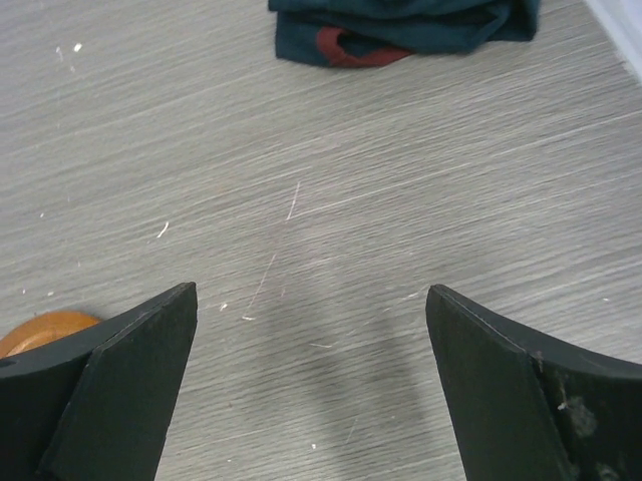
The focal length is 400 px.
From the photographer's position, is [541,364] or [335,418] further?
[335,418]

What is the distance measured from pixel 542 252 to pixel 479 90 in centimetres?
11.9

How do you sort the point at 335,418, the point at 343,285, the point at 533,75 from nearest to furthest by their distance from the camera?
the point at 335,418, the point at 343,285, the point at 533,75

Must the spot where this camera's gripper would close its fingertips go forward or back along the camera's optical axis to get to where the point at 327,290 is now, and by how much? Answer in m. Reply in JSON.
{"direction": "forward", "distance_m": 0.088}

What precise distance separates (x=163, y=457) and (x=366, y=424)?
116 millimetres

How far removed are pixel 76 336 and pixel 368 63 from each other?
10.30 inches

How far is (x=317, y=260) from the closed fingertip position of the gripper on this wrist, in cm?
9.6

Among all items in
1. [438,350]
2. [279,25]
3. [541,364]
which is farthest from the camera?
[279,25]

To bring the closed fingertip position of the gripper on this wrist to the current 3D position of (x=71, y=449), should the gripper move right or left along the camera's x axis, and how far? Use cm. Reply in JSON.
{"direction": "left", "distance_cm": 4.4}

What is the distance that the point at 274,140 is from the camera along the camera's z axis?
28.0 centimetres

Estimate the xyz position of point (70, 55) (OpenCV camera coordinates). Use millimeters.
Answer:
(-216, -167, 343)

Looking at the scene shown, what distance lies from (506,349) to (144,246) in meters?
0.242

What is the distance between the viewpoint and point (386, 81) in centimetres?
28.2

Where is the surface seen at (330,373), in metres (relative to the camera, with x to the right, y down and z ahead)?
(0.008, 0.072, 0.221)

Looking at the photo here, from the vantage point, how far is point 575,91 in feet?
0.839

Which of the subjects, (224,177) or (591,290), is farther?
(224,177)

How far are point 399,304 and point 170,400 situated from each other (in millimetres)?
143

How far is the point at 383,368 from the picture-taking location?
0.217 m

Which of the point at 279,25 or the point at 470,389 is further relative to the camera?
the point at 279,25

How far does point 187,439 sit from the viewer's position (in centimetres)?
22.1

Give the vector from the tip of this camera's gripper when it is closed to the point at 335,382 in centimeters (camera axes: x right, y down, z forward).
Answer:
(1.3, 5.9, 7.0)

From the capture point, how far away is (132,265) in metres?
0.264

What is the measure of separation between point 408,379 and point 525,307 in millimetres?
76

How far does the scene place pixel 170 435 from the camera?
22.3cm

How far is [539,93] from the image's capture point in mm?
260

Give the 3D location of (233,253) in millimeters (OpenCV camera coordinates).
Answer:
(-53, 5, 255)

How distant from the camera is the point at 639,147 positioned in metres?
0.237
